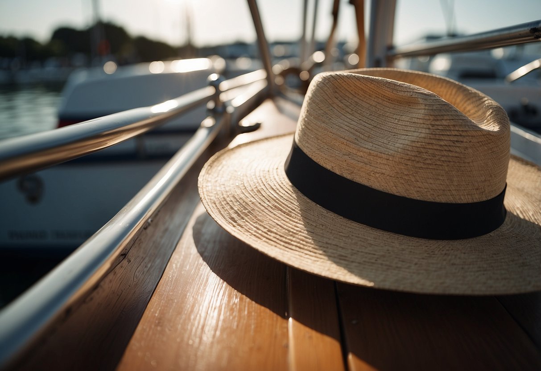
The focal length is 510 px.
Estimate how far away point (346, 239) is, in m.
0.407
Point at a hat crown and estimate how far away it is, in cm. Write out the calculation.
Position in the image: (406, 133)
Opposite edges: (301, 109), (507, 158)
Apparent span = √((507 − 301)² + (158 − 109)²) = 212 px
Real span ≈ 17.5 cm
Depth = focal length × real span / apparent span = 510 × 17.5 / 212 = 42.1 cm
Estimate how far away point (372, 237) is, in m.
0.410
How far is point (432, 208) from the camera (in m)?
0.408
